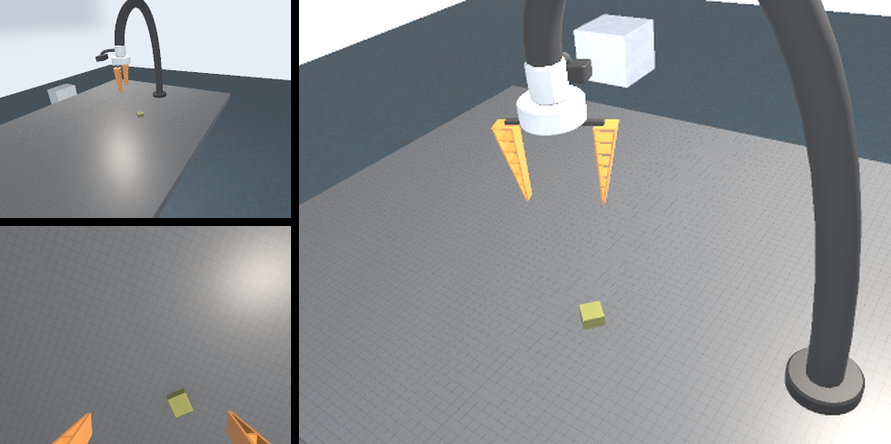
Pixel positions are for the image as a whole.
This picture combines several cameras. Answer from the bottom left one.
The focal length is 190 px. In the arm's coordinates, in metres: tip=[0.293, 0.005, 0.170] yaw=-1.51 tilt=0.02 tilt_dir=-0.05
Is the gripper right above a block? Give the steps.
Block: at (179, 403)
Spot straight below the gripper: (158, 363)
Offset right in the image ≈ 0.033 m
Offset up in the image ≈ -0.060 m
Image right, in the arm's axes = (cos(yaw), sin(yaw)) = (cos(-1.51), sin(-1.51)) = (0.061, -0.998)
Image up, in the arm's axes = (-sin(yaw), cos(yaw)) = (0.998, 0.061)
Move = offset right · image right + offset up · image up = 0.033 · (0.061, -0.998) + (-0.060) · (0.998, 0.061) = (-0.058, -0.037) m
New position = tip + move = (0.293, 0.005) + (-0.058, -0.037) = (0.235, -0.032) m
Length of the move = √((-0.058)² + (-0.037)²) = 0.069 m
Lined up (within 0.02 m)? 0.069 ≥ 0.02, so no
